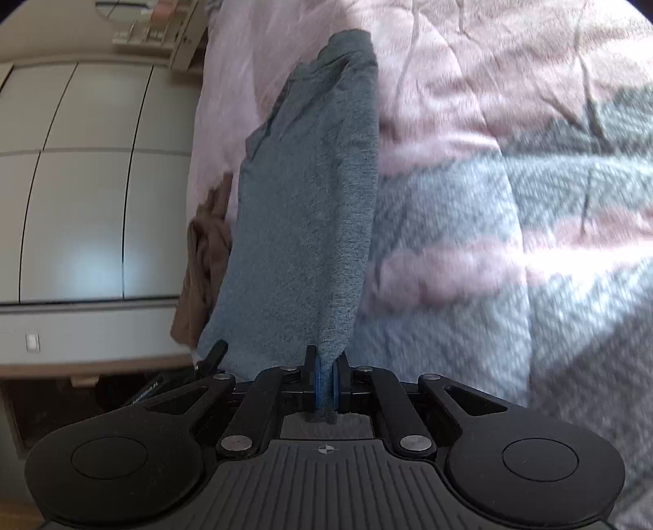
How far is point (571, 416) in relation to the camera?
89 millimetres

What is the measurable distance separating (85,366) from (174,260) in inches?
29.72

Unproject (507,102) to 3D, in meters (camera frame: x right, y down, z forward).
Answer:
(0.107, -0.106, 0.133)

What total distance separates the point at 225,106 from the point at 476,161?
0.535 metres

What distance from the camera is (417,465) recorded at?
0.162ft

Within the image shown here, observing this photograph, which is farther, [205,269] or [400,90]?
[205,269]

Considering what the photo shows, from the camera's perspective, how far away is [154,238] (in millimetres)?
1460

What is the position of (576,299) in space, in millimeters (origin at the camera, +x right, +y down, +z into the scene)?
(110, 8, 100)

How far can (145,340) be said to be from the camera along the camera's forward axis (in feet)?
4.369

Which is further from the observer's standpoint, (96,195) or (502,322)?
(96,195)

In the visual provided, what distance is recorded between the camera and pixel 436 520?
3.5 centimetres

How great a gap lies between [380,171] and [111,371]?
1.564m

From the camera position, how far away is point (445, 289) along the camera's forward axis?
0.505ft

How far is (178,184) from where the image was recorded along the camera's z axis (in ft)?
5.195

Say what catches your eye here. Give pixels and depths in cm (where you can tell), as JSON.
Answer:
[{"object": "pink bedspread", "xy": [469, 82], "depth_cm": 15.1}, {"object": "white wardrobe", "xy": [82, 183], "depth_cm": 122.2}, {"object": "grey knit garment", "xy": [309, 195]}]

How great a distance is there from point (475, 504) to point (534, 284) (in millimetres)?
113

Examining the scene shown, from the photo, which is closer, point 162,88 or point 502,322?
point 502,322

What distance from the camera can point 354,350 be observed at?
0.634ft
